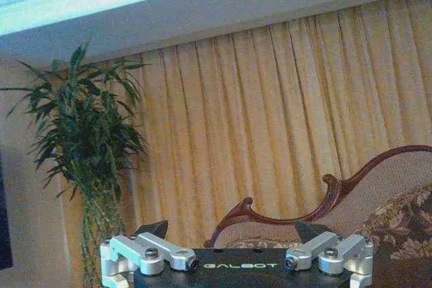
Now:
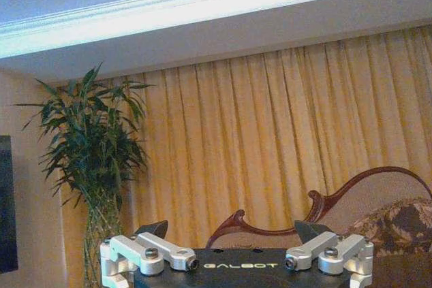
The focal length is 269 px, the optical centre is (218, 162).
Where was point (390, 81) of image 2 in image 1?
[412, 50]
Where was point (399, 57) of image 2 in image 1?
[424, 22]
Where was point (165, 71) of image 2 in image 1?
[163, 50]
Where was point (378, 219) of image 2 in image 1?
[404, 205]
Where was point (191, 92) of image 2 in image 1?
[191, 72]
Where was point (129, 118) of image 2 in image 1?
[125, 102]
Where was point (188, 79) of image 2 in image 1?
[188, 57]
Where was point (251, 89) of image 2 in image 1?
[257, 66]
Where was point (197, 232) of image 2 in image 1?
[203, 222]
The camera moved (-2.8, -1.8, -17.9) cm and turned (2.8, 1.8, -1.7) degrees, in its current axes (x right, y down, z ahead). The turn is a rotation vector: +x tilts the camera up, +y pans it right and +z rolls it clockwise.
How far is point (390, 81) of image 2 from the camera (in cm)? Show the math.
In image 1: (412, 50)
Lens distortion: small
Corrected for the turn = (412, 50) rotated by (-2.8, -1.8, 1.7) degrees = (399, 73)
Disparity in x = 399 - 390 = 9 px, too small to triangulate
Depth: about 251.8 cm
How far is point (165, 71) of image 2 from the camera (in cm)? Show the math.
In image 1: (163, 50)
Lens distortion: small
Corrected for the turn = (163, 50) rotated by (-2.8, -1.8, 1.7) degrees = (158, 63)
Disparity in y = 63 - 71 = -8 px, too small to triangulate
Depth: about 274.7 cm
